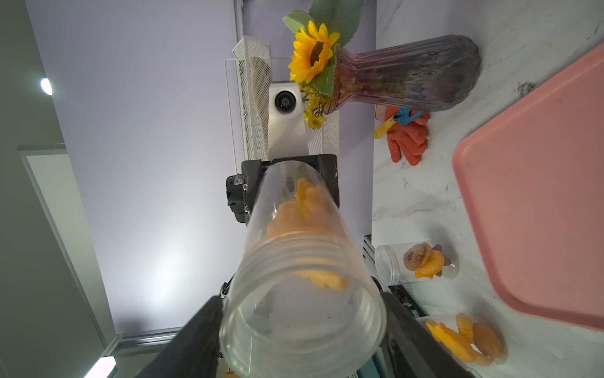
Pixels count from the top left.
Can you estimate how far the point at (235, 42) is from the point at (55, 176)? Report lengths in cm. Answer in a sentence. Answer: It's about 81.1 cm.
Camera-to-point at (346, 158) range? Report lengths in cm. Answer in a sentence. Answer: The point at (346, 158) sits about 72.0 cm away.
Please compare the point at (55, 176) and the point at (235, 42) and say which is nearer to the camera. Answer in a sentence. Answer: That would be the point at (235, 42).
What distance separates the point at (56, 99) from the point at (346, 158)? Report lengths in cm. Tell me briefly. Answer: About 87.3 cm, straight-line.
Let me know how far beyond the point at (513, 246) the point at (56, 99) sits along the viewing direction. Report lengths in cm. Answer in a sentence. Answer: Depth difference is 33.2 cm.
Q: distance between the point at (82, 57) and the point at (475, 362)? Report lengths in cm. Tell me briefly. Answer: Close to 105.0 cm.
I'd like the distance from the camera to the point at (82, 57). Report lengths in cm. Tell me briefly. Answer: Roughly 58.3 cm.
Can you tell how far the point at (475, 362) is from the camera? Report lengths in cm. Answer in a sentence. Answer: The point at (475, 362) sits about 29.2 cm away.
